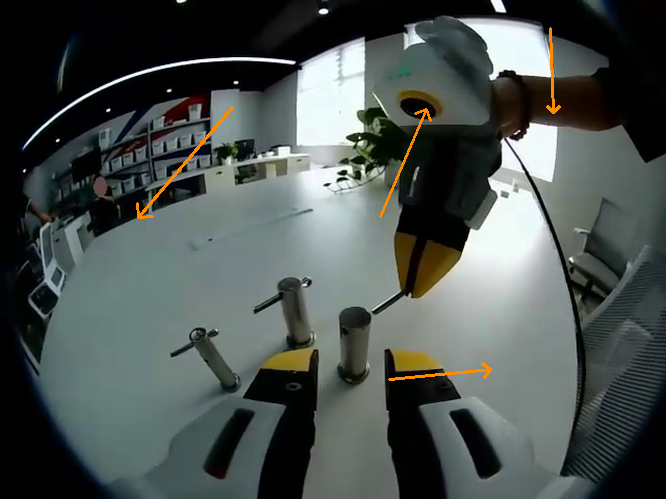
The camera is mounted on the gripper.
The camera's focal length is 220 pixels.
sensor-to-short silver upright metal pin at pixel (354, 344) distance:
5.1 inches
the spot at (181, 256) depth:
12.6 inches
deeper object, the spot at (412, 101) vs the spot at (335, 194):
The spot at (335, 194)
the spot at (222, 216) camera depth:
19.9 inches
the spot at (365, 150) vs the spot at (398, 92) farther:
The spot at (365, 150)
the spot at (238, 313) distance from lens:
8.4 inches
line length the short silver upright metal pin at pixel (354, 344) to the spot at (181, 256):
14.2 inches
